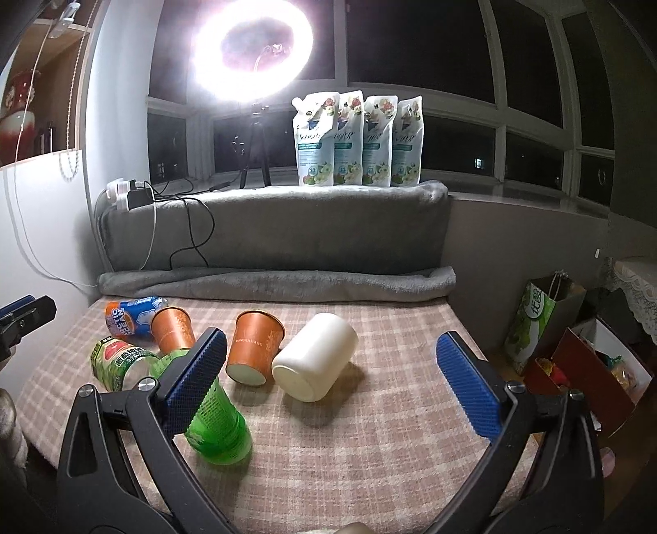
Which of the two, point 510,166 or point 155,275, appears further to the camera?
point 510,166

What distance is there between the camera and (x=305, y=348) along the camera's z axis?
0.260 m

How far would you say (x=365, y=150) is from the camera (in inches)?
20.92

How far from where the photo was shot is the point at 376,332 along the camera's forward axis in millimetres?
381

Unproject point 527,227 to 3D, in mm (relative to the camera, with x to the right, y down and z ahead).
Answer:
(463, -75, 459)

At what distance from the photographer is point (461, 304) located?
53.4 cm

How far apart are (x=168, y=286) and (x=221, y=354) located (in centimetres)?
46.8

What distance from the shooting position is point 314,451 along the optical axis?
200 mm

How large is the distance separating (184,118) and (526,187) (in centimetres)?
191.2

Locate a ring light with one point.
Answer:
(251, 49)

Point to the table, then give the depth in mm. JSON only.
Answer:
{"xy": [370, 431], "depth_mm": 221}

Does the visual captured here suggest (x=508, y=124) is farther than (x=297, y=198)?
Yes

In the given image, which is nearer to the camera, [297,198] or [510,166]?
[297,198]

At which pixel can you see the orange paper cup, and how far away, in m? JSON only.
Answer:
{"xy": [255, 347], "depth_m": 0.281}

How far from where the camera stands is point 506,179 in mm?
1129

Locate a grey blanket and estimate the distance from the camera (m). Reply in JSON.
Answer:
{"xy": [275, 230], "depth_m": 0.467}

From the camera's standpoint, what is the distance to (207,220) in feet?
1.494

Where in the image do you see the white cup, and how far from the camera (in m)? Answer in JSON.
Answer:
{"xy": [316, 362], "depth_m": 0.249}

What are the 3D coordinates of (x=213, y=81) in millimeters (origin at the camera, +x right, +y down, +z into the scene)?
(-266, -405, 425)

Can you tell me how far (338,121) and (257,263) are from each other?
0.350 meters

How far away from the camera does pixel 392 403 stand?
25.4 cm

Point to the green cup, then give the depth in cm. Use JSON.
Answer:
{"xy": [216, 423], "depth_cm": 16.4}

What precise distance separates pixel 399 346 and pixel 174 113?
118.0 cm
